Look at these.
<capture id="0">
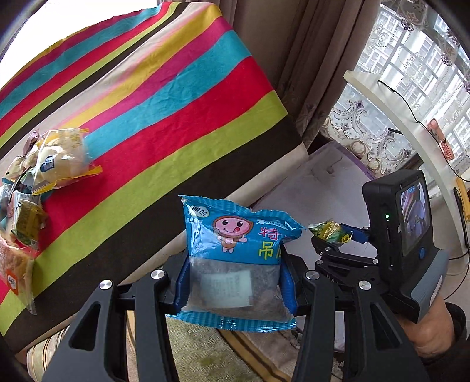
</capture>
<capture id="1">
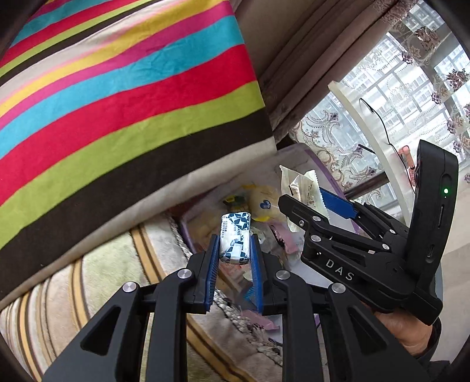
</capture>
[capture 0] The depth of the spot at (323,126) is 1036 millimetres.
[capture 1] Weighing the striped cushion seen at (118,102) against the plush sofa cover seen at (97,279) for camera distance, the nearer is the plush sofa cover.
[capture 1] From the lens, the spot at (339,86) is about 319 millimetres away.
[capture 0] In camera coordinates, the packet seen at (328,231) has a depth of 219 millimetres.
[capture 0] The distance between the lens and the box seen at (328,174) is 386 millimetres.
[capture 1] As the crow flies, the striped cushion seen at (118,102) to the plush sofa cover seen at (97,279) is 199 millimetres.
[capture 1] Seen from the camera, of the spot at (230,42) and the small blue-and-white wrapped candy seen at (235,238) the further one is the spot at (230,42).
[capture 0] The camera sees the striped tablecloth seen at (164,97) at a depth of 249 millimetres.
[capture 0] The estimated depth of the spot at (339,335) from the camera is 187 millimetres.
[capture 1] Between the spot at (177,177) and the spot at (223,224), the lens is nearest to the spot at (223,224).
